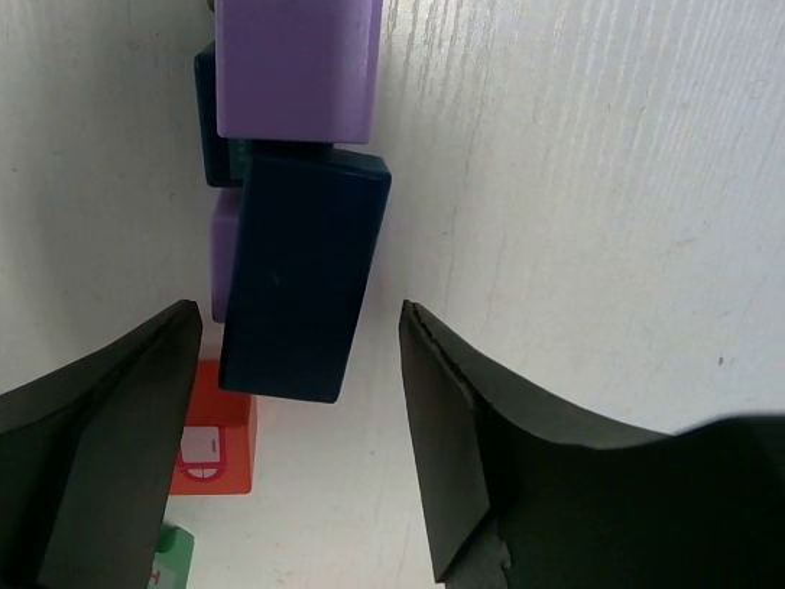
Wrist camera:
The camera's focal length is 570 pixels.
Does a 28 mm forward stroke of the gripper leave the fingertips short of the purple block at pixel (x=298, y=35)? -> no
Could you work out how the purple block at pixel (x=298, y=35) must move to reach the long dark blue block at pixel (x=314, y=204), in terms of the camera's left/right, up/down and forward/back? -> 3 mm right, 29 mm down, 14 mm forward
